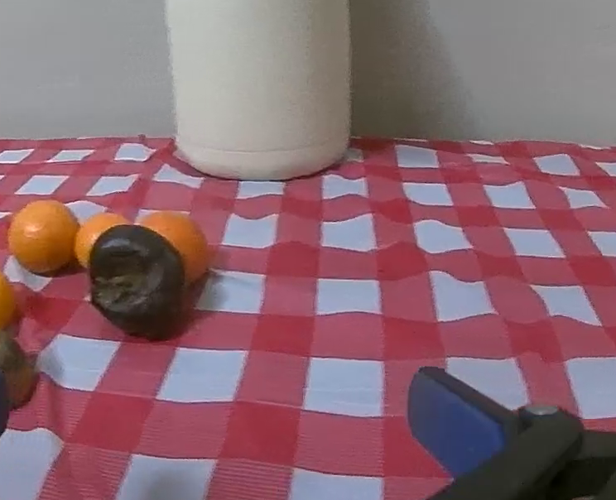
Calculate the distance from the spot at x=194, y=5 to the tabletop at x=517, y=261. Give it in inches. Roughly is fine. 10
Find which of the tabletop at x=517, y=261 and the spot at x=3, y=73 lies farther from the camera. spot at x=3, y=73
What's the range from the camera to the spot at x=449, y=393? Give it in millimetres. 117
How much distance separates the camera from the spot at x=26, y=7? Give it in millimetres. 489
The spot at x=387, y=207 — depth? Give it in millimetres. 371
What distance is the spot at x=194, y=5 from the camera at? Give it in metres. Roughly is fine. 0.36
